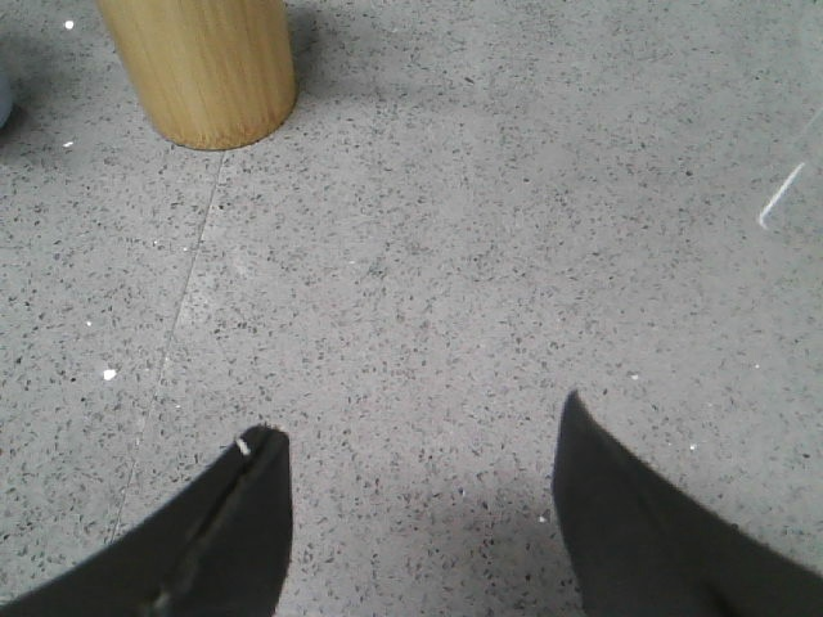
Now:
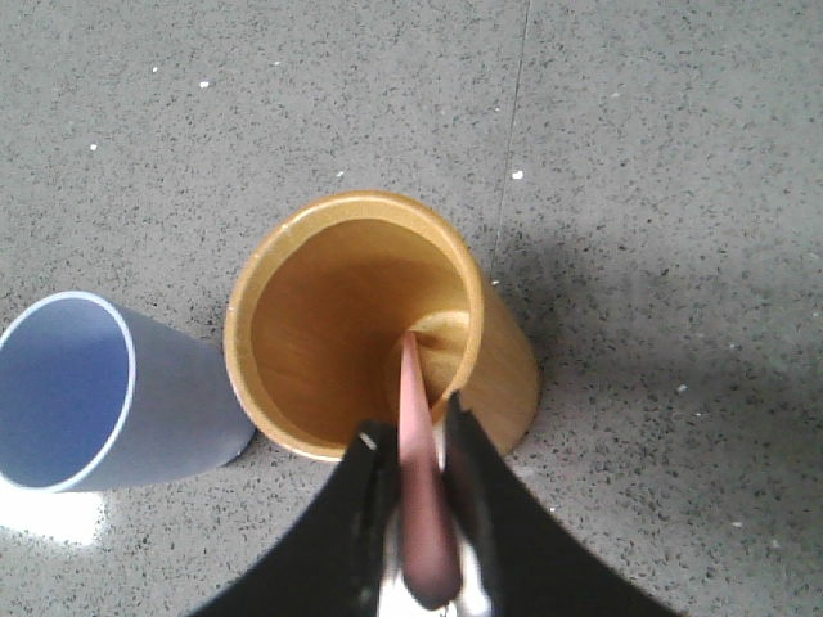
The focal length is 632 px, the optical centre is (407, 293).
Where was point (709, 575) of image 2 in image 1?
[419, 200]
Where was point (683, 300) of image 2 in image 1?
[407, 45]
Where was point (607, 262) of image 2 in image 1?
[353, 22]
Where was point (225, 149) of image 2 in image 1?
out of view
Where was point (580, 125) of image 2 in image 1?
out of view
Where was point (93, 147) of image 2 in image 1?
out of view
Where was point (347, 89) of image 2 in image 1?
out of view
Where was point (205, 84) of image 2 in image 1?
out of view
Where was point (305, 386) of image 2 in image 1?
out of view
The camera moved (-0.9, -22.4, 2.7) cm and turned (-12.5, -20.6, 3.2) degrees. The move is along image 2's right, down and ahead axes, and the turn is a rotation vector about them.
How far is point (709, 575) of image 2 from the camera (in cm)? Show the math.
Same point in image 1: (419, 200)
Lens distortion: small
With the camera's turn undone = (419, 200) rotated by (12.5, 20.6, -3.2) degrees = (657, 30)
Disparity in y = 30 - 575 = -545 px
Pixels from centre = 30 - 293 = -263 px
Depth = (focal length · move down - pixels from centre · move ahead) / disparity = (632 · (-22.4) - (-263) · 2.7) / (-545) = (-14156.8 - (-710.1)) / (-545) = -13446.7 / (-545) = 24.7 cm
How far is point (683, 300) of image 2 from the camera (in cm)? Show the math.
Same point in image 1: (407, 45)
Lens distortion: small
With the camera's turn undone = (407, 45) rotated by (12.5, 20.6, -3.2) degrees = (639, -165)
Disparity in y = -165 - 300 = -465 px
Pixels from centre = -165 - 293 = -458 px
Depth = (focal length · move down - pixels from centre · move ahead) / disparity = (632 · (-22.4) - (-458) · 2.7) / (-465) = (-14156.8 - (-1236.6)) / (-465) = -12920.2 / (-465) = 27.8 cm
